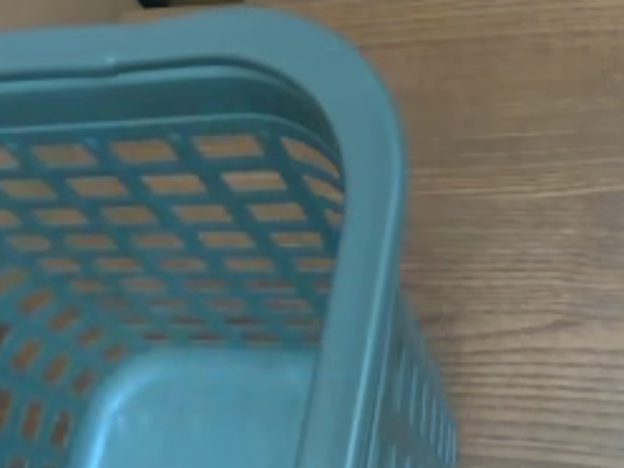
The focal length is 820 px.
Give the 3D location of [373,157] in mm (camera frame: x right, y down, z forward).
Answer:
(17, -20, 218)

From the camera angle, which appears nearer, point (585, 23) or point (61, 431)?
point (61, 431)

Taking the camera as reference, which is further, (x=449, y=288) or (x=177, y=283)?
(x=449, y=288)

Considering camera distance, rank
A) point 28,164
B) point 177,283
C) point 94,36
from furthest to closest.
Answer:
point 177,283 → point 28,164 → point 94,36

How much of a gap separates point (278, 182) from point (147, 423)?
0.817 feet

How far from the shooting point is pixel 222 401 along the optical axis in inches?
19.62

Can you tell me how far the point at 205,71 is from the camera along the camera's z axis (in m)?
0.263

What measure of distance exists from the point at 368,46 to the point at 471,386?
271 mm

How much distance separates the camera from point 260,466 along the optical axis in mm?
472

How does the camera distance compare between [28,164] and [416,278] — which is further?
[416,278]

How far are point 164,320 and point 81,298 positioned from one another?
46 millimetres

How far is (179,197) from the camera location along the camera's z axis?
33.9 cm

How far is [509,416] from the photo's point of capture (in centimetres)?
45.2

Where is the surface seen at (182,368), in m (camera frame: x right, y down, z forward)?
(-0.076, 0.081, 0.513)

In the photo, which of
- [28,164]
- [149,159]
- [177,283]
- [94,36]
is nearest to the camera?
[94,36]

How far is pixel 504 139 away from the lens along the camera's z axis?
530 millimetres

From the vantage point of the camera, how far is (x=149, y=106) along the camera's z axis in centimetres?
28.6

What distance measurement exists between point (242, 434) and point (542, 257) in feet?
0.673

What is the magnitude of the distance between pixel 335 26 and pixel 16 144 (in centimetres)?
35.1

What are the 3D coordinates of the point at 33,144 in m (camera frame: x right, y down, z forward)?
(-0.102, -0.033, 0.324)

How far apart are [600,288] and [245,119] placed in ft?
0.902

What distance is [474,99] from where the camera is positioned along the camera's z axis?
553 mm

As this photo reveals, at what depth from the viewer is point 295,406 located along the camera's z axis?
47.9 centimetres
